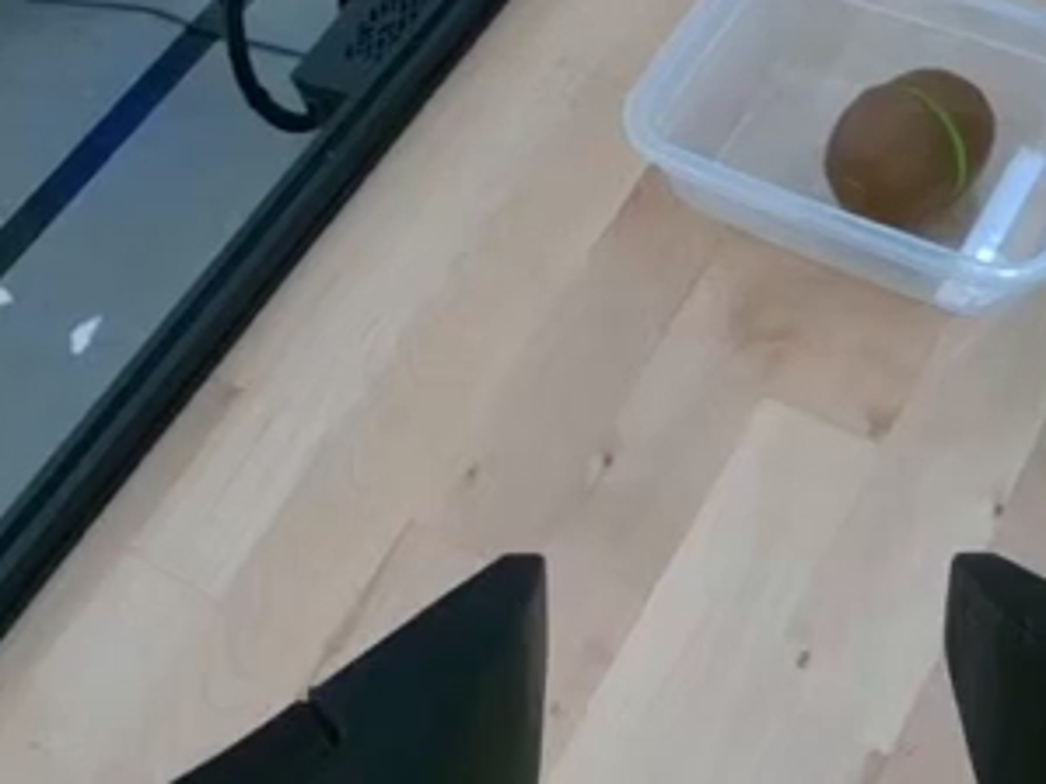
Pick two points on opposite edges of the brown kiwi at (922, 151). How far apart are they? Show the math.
Physical size ≈ 5.4 cm
Edges: (843, 112), (975, 178)
Apparent size = sqrt((975 - 843)^2 + (178 - 112)^2) = 148 px
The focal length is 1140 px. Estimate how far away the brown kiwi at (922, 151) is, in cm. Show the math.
Distance = focal length * physical size / apparent size = 1140 * 5.4 / 148 = 41.6 cm
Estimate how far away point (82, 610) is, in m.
0.415
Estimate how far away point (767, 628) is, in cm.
37.6
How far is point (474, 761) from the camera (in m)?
0.078
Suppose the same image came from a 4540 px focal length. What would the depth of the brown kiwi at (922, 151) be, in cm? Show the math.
Distance = focal length * physical size / apparent size = 4540 * 5.4 / 148 = 165.6 cm
